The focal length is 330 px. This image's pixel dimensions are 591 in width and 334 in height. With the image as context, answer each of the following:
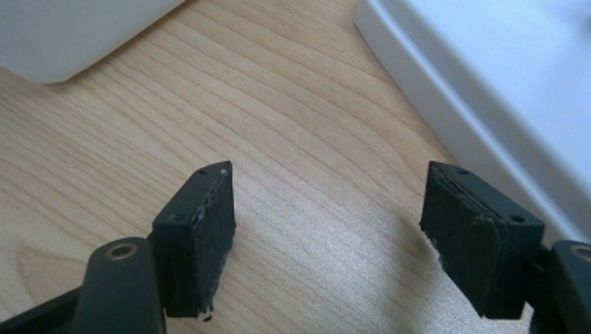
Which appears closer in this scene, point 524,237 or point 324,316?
point 524,237

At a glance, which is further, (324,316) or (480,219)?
(324,316)

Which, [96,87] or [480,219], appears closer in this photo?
[480,219]

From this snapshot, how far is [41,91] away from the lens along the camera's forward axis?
0.14 metres

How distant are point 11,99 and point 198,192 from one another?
11.7 centimetres

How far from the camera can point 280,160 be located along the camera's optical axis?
0.12m

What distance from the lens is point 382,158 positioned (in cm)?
12.5

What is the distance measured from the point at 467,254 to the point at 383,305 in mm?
36

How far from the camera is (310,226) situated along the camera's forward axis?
0.11m

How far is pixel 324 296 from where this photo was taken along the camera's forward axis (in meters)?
0.10

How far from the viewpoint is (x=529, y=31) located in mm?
119

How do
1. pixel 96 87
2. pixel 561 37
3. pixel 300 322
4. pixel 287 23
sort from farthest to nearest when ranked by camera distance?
pixel 287 23, pixel 96 87, pixel 561 37, pixel 300 322

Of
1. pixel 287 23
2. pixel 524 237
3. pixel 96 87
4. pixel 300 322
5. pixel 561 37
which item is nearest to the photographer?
pixel 524 237

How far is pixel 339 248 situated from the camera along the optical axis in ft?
0.36

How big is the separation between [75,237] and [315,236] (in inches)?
3.14

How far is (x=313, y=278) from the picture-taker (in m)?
0.10

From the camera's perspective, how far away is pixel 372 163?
124 millimetres

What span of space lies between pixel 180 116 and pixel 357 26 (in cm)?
9.4

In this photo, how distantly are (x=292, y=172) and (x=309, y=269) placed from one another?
36 millimetres

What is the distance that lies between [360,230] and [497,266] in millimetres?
50

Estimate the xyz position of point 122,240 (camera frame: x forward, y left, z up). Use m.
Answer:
(0.069, 0.036, -0.015)

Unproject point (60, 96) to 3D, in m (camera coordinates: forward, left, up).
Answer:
(0.138, 0.099, 0.030)

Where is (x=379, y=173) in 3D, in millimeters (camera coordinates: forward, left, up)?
(122, -31, -3)
